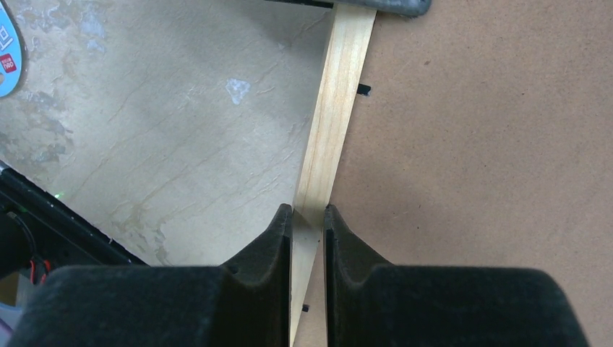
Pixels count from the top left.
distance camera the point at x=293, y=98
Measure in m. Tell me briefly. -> The point at x=293, y=98 sits 0.214 meters from the camera.
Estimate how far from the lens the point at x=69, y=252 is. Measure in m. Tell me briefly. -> The range from the camera to the point at x=69, y=252 is 0.277 meters.
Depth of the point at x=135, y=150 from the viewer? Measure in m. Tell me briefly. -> Relative to the camera, the point at x=135, y=150 sits at a depth of 0.245 meters.
